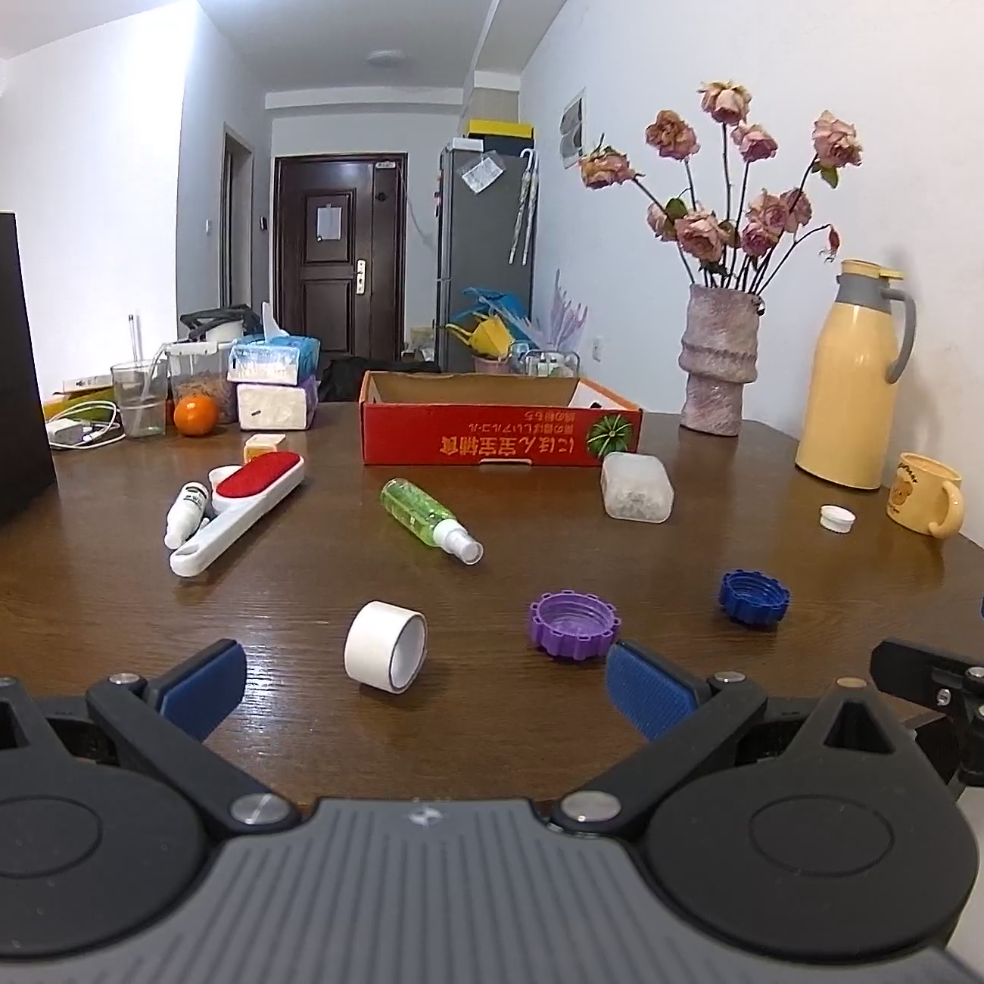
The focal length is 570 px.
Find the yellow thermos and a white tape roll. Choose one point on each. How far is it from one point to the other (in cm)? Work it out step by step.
Yellow thermos: pixel (854, 378), depth ≈ 58.1 cm
White tape roll: pixel (385, 646), depth ≈ 26.8 cm
Offset across the image ≈ 63.3 cm
Depth offset = 58.1 − 26.8 = 31.3 cm
Total distance = √(offset across the image² + depth offset²) = √(63.3² + 31.3²) = 70.6 cm
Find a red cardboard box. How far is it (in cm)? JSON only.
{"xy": [498, 421], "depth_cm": 62.0}
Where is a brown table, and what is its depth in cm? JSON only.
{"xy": [51, 605], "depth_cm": 33.9}
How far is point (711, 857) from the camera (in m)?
0.047
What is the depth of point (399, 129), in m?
4.162
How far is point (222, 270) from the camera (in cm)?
350.7
